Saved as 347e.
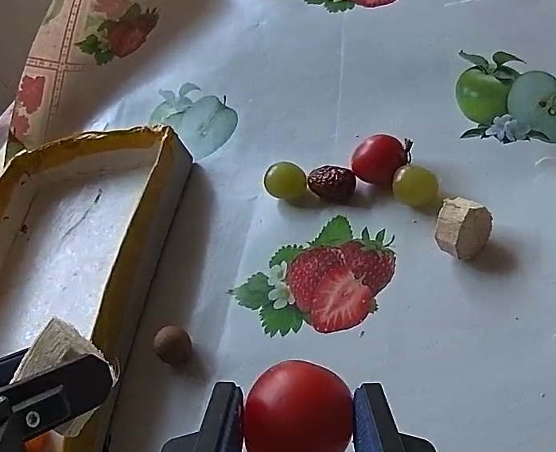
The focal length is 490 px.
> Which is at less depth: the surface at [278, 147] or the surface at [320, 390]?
the surface at [320, 390]
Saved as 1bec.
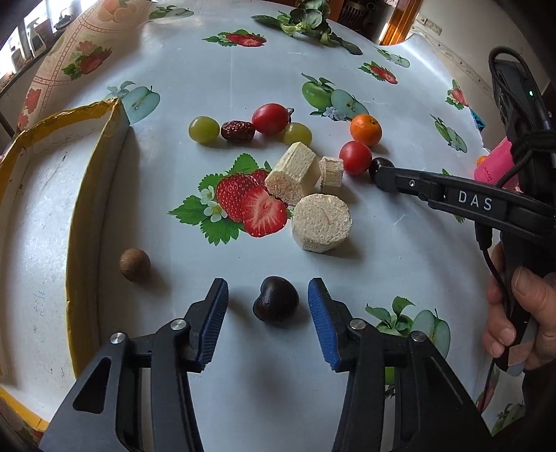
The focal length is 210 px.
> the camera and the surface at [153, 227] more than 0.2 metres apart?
no
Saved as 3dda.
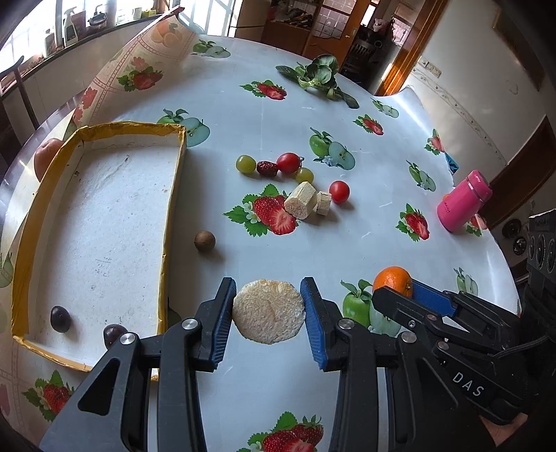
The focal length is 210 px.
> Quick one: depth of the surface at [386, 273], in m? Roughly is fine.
0.14 metres
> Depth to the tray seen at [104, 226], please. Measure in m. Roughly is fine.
0.19 metres
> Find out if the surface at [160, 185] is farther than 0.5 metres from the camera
no
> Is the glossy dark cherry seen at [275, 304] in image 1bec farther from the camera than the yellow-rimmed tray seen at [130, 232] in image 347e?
no
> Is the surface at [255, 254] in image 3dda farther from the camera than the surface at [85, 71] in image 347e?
no
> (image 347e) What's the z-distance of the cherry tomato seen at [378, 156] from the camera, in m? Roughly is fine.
0.28 metres
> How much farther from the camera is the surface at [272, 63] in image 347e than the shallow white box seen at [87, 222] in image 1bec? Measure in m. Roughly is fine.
0.27 metres
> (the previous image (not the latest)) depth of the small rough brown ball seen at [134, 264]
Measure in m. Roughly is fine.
0.11 metres
